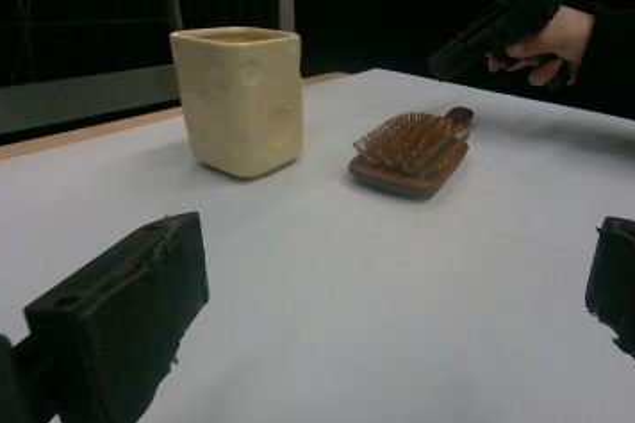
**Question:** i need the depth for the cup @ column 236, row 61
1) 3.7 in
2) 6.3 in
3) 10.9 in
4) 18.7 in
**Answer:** 3

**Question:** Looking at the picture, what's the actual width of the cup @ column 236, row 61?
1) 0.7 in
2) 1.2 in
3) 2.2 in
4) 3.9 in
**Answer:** 4

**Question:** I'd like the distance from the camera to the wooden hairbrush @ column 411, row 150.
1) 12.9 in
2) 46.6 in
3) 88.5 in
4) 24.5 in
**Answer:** 1

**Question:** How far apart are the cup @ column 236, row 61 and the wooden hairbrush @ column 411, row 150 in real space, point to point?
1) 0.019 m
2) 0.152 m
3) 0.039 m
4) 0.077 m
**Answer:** 2

